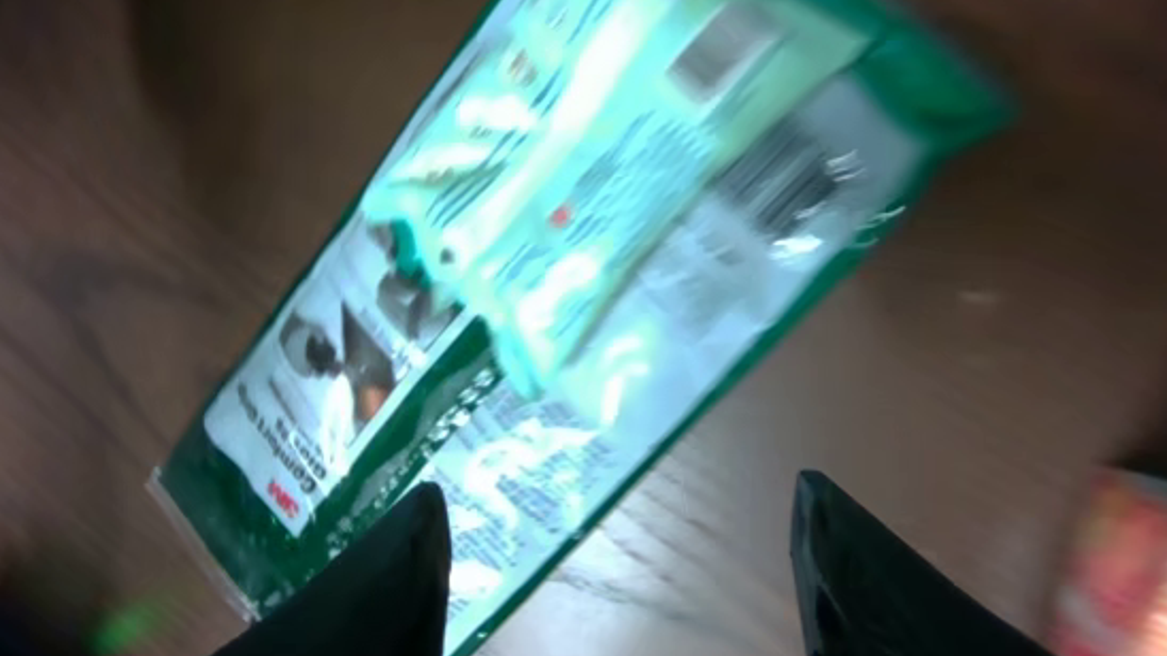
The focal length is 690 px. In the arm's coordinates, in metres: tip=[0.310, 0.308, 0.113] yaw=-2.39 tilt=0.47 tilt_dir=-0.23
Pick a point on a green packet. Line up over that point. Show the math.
Green packet: pixel (686, 124)
Spot straight below the gripper: (714, 388)
Gap right in the picture ≈ -0.004 m
Gap up in the picture ≈ 0.072 m
Picture right, in the arm's axes = (cos(yaw), sin(yaw)) = (cos(-2.39), sin(-2.39)) = (-0.731, -0.683)
Picture up, in the arm's axes = (-sin(yaw), cos(yaw)) = (0.683, -0.731)
Move = gap right × picture right + gap up × picture up = -0.004 × (-0.731, -0.683) + 0.072 × (0.683, -0.731) = (0.052, -0.050) m
New position = tip + move = (0.310, 0.308) + (0.052, -0.050) = (0.362, 0.258) m
Length of the move = √(0.052² + (-0.050)²) = 0.072 m
Lined up before the move (within 0.02 m)? 0.072 ≥ 0.02, so no
